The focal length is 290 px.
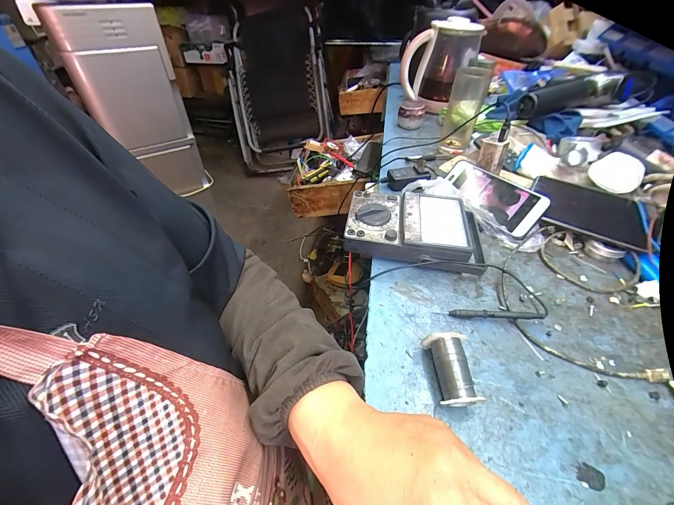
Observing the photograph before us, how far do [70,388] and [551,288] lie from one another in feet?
1.54

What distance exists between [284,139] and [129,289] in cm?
221.5

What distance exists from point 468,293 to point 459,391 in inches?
5.72

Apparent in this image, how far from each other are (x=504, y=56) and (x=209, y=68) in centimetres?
198.8

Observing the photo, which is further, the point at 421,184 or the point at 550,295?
the point at 421,184

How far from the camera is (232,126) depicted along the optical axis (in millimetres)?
2569

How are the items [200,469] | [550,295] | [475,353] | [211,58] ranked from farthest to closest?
[211,58] → [550,295] → [475,353] → [200,469]

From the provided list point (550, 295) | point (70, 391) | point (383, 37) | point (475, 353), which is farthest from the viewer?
point (383, 37)

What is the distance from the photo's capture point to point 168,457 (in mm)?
177

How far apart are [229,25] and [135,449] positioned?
8.567ft

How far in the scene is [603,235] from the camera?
40.6cm

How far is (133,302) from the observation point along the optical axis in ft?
0.57

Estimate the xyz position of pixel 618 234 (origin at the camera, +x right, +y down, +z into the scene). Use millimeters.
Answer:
(386, -24, 399)

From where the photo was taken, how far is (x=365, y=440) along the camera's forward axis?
0.20 metres

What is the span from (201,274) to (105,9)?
1.14 metres

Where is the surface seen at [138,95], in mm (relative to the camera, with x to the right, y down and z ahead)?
(-766, -608, 1123)

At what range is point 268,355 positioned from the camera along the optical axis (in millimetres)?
260

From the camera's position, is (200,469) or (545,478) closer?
(200,469)

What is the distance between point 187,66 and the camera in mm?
2114

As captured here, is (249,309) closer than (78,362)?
No

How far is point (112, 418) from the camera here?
15.5 cm

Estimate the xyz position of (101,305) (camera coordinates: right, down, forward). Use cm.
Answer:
(-12.9, 2.9, 15.9)

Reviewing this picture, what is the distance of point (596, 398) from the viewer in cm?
28.2
